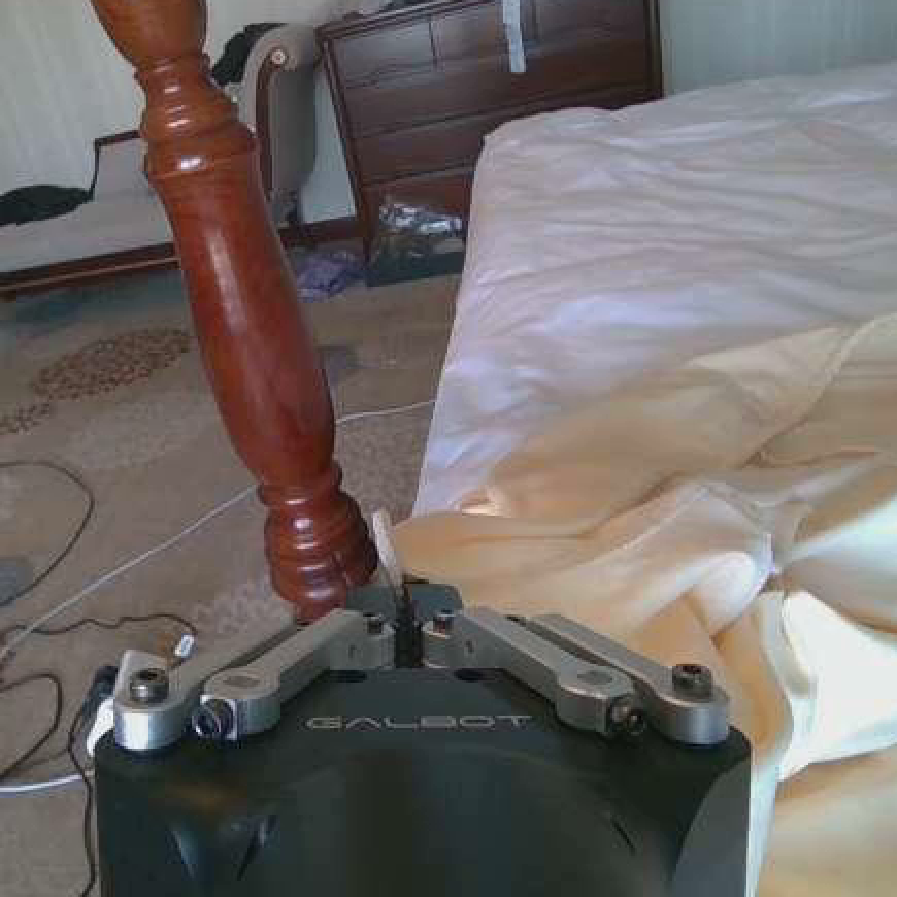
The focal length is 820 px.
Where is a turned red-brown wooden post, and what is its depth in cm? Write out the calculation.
Position in the image: (225, 279)
Edges: (180, 266), (276, 236)
Size in the image = √((276 − 180)² + (266 − 236)²) = 101 px
Actual size ≈ 7.8 cm
Distance from the camera = focal length × actual size ÷ size in the image = 820 × 7.8 ÷ 101 = 63.3 cm
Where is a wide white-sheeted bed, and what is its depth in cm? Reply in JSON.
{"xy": [677, 219], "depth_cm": 87.2}
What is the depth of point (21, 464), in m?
2.23
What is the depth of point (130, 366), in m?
2.75
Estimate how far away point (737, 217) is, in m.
0.83
